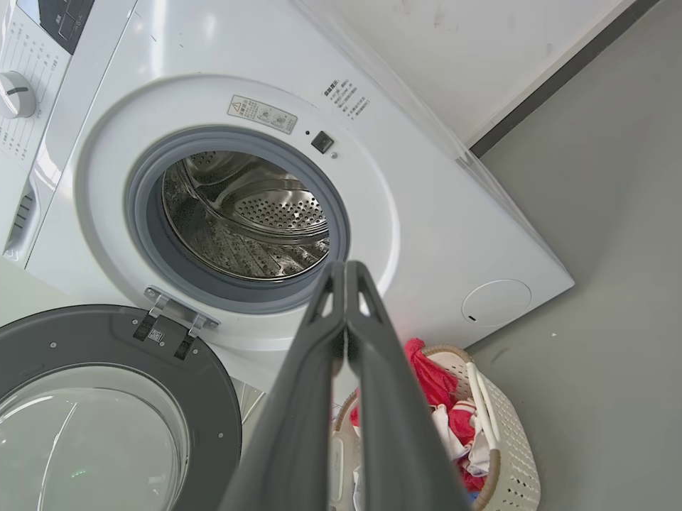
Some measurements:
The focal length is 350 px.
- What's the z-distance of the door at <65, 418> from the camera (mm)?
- about 507 mm
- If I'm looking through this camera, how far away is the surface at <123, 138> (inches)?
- about 17.8 in
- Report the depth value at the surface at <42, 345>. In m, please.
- about 0.512 m
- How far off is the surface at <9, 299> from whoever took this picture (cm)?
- about 109.2 cm
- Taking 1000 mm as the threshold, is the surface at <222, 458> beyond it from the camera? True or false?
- false
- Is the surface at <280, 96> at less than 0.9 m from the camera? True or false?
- true
